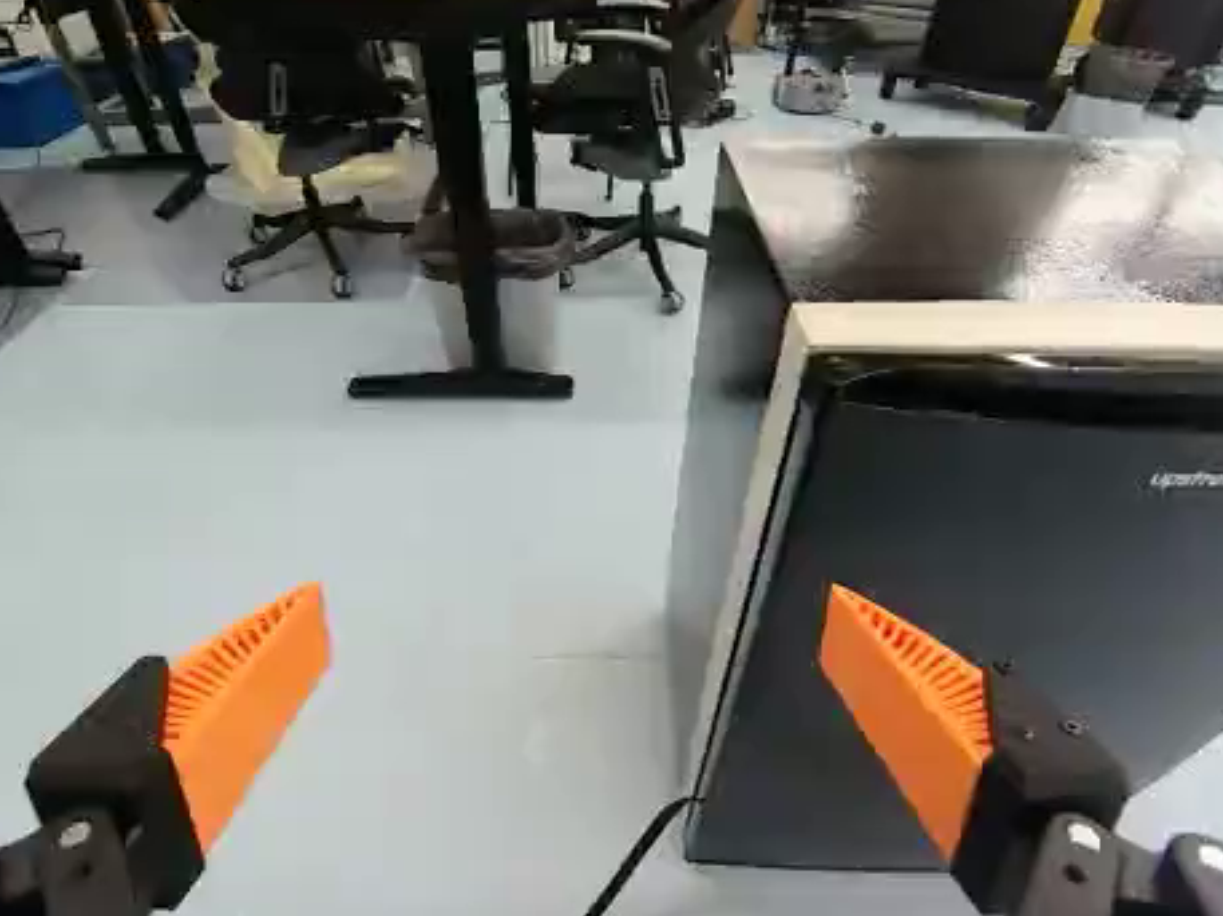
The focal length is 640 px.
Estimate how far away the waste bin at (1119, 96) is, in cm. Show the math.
Actual size ≈ 38.8 cm
Edge pixels: (1076, 78), (1145, 107)
Apparent size = √((1145 − 1076)² + (107 − 78)²) = 75 px
Distance from the camera = focal length × actual size / apparent size = 640 × 38.8 / 75 = 331.1 cm
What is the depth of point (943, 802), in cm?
12.5
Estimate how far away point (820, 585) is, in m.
0.450
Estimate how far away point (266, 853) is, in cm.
87.4
